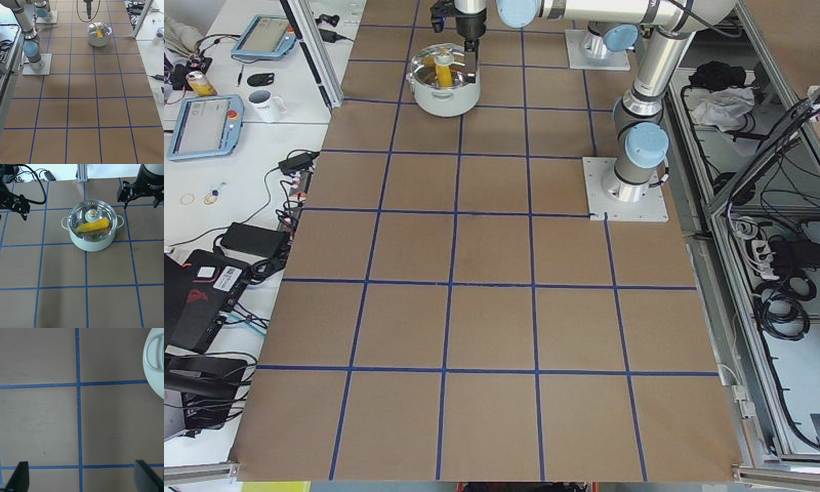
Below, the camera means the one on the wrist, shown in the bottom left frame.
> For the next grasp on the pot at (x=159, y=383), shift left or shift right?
right
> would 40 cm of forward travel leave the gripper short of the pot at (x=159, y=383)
No.
